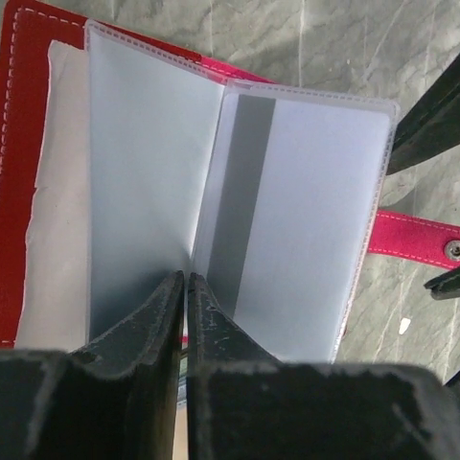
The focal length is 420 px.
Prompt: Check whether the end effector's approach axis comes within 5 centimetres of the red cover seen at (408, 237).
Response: Nope

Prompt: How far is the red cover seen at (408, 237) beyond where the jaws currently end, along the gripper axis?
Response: 4.3 centimetres

